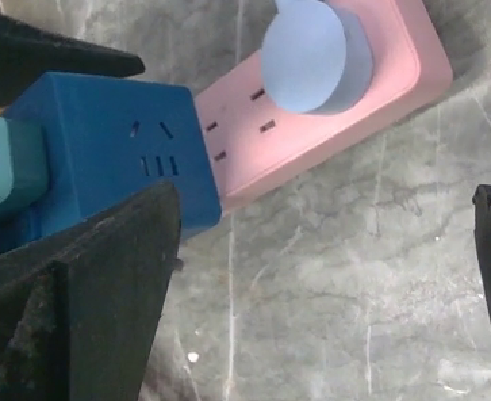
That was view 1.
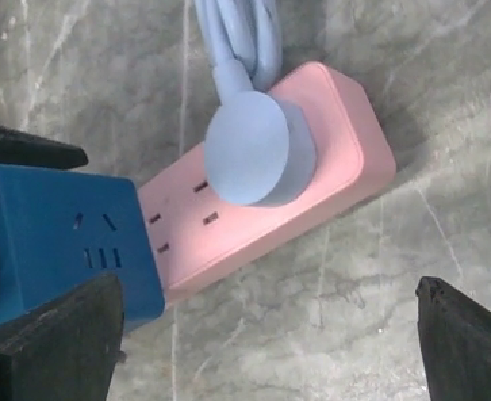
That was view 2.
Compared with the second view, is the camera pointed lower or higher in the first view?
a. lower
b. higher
a.
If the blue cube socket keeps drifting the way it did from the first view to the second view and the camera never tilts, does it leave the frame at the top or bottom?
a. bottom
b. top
a.
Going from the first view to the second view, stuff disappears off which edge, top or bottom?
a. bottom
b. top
a.
